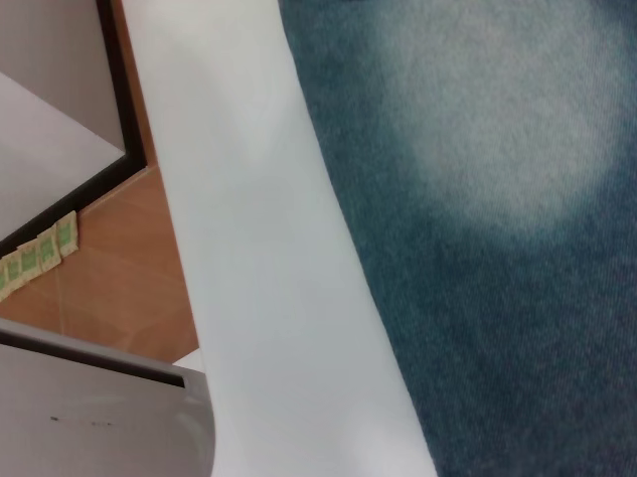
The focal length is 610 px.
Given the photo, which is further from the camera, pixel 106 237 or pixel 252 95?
pixel 106 237

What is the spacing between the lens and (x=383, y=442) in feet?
0.75

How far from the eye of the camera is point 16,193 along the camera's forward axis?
1438 mm

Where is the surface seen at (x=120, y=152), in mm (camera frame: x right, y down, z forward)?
(-464, -202, 1441)

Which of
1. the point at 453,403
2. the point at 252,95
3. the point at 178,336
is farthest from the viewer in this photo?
the point at 178,336

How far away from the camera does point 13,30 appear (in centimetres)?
127.9

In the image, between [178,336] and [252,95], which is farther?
[178,336]

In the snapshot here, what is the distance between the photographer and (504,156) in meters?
0.25

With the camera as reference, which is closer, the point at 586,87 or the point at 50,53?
the point at 586,87

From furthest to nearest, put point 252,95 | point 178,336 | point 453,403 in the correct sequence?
point 178,336
point 252,95
point 453,403

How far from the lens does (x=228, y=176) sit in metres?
0.31

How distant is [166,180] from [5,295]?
4.564 feet

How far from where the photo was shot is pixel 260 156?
30.6 centimetres

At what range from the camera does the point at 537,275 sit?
223 millimetres

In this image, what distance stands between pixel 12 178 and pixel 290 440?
1353mm

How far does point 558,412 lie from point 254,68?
22.6 cm

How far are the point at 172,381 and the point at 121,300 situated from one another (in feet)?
2.33

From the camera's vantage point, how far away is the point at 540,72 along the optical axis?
251 millimetres

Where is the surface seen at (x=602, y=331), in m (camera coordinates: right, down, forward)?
(0.096, 0.032, 0.207)

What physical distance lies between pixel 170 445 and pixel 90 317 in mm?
836

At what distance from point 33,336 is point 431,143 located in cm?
43.3

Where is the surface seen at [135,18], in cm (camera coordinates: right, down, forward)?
(-11.8, -14.1, 39.7)

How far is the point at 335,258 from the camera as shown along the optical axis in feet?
0.87
